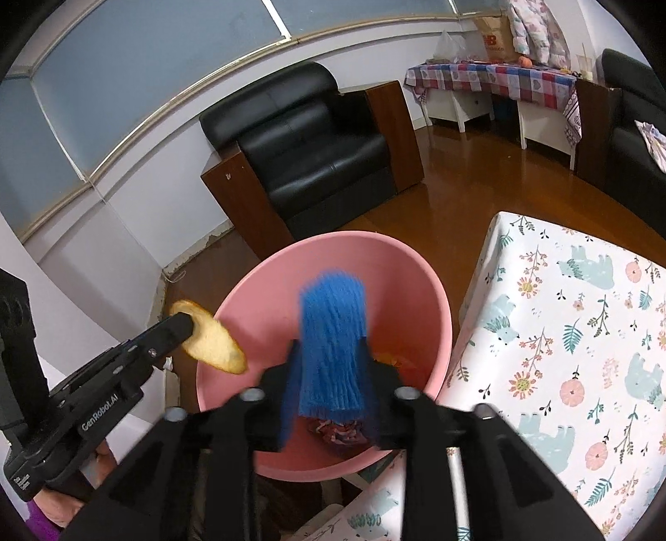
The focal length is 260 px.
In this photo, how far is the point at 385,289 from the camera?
0.27m

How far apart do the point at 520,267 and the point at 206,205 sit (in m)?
1.77

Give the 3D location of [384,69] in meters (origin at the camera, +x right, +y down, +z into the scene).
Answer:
(0.374, -1.471, 1.416)

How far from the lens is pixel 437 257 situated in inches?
33.98

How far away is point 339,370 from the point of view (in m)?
0.12

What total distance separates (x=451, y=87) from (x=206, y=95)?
5.026 ft

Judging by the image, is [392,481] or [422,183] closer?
[392,481]

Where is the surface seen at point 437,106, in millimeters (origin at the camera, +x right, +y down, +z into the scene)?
(786, -1254, 1541)

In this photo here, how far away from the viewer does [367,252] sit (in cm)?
24.4

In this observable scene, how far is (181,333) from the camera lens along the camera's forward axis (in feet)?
0.48

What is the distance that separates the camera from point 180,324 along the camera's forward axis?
0.484ft

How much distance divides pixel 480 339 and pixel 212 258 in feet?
5.40

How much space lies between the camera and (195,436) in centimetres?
6.2

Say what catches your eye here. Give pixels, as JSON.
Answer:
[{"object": "floral cloth", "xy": [584, 333]}, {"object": "blue foam net", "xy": [333, 341]}]

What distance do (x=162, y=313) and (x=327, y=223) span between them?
1172 mm

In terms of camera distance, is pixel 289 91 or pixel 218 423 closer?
pixel 218 423

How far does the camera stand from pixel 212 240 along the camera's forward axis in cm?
169.3

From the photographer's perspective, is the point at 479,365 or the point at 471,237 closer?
the point at 479,365
